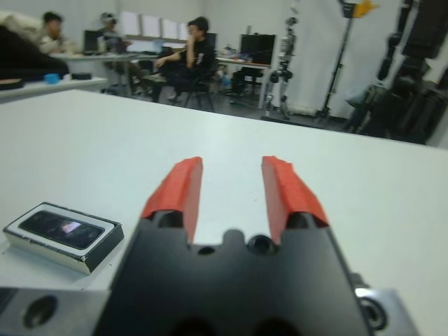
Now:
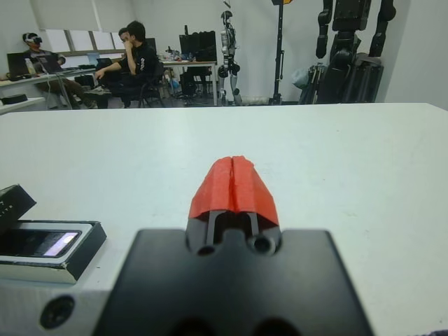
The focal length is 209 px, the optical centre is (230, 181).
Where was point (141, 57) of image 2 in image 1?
[200, 51]
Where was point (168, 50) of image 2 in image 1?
[226, 47]
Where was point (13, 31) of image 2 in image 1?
[93, 10]
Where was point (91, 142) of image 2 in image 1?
[135, 136]
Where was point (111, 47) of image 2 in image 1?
[175, 37]
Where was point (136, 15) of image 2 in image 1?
[205, 10]
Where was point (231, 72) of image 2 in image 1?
[282, 78]
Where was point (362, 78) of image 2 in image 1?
[425, 108]
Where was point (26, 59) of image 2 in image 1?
[98, 38]
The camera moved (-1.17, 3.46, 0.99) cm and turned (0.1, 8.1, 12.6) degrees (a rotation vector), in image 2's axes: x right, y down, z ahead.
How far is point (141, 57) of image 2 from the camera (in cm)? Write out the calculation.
In image 1: (200, 51)
Lens distortion: small
Corrected for the turn = (200, 51) rotated by (-0.1, -8.1, -12.6) degrees = (140, 60)
Shift in y = 60 - 57 = 3 px, too small to triangulate
Depth by eye ~ 241.1 cm
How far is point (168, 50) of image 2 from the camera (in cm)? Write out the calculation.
In image 1: (226, 47)
Lens distortion: small
Corrected for the turn = (226, 47) rotated by (-0.1, -8.1, -12.6) degrees = (166, 52)
Shift in x = 166 - 168 = -2 px, too small to triangulate
Depth by eye ~ 360.5 cm
